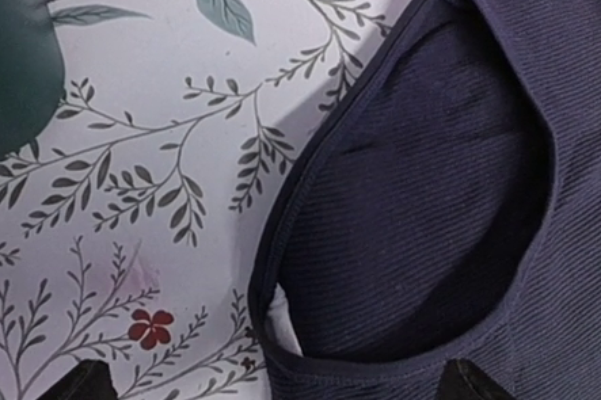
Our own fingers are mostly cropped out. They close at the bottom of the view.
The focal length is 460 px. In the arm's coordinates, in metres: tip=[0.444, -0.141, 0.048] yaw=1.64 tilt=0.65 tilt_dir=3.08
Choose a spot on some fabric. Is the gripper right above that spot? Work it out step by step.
Fabric: at (483, 209)
Where the gripper would land: (264, 351)
Error right in the image ≈ 0.076 m
Error up in the image ≈ 0.043 m
Image right, in the arm's axes = (cos(yaw), sin(yaw)) = (cos(1.64), sin(1.64)) = (-0.069, 0.998)
Image up, in the arm's axes = (-sin(yaw), cos(yaw)) = (-0.998, -0.069)
Move = error right × image right + error up × image up = 0.076 × (-0.069, 0.998) + 0.043 × (-0.998, -0.069) = (-0.048, 0.073) m
New position = tip + move = (0.444, -0.141) + (-0.048, 0.073) = (0.396, -0.068) m
Distance to move = √((-0.048)² + 0.073²) = 0.087 m
Lined up (within 0.02 m)? 0.087 ≥ 0.02, so no
